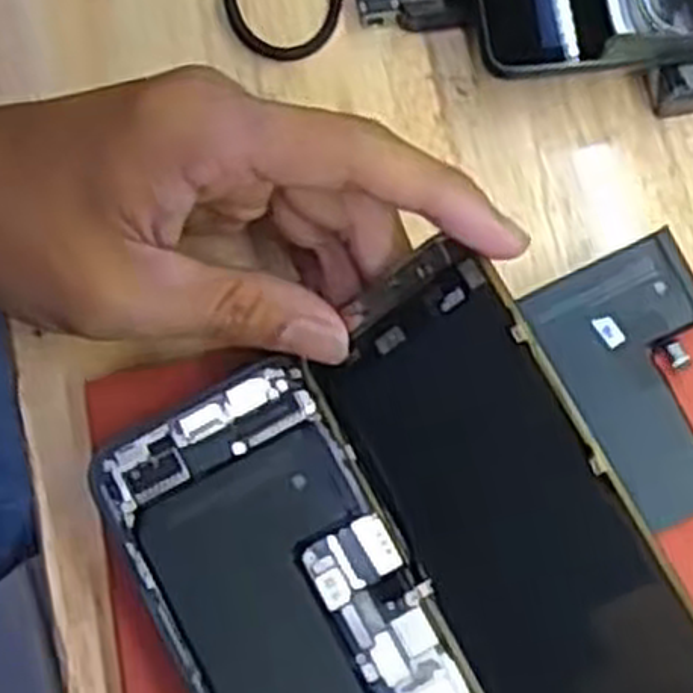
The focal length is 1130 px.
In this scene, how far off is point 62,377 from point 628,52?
18.9 centimetres

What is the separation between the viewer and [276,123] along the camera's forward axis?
10.53 inches

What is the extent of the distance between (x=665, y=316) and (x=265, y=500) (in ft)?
0.41

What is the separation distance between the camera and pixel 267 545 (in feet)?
1.01

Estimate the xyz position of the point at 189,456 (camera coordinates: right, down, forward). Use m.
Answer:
(-0.043, 0.030, 0.317)

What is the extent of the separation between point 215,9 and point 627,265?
153mm

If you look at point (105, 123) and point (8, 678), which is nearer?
point (105, 123)

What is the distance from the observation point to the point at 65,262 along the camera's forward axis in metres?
0.28

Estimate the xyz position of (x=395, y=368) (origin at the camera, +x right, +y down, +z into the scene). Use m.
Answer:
(0.013, 0.006, 0.299)

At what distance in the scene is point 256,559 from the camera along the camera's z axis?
1.014 feet

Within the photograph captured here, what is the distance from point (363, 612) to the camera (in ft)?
1.00

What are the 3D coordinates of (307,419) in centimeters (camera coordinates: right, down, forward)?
(-1.1, 2.0, 31.7)

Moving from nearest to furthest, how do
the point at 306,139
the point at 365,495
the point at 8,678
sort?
1. the point at 306,139
2. the point at 365,495
3. the point at 8,678

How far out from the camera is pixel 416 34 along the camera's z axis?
35.6 centimetres

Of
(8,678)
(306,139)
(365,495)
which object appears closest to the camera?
(306,139)

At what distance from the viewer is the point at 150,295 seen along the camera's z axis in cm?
28.5

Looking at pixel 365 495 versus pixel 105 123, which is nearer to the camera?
pixel 105 123

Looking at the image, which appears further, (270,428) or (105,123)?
(270,428)

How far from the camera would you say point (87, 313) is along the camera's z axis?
0.29 meters

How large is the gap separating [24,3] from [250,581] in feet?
0.66

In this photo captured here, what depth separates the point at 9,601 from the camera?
0.96 metres

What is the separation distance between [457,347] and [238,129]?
76mm
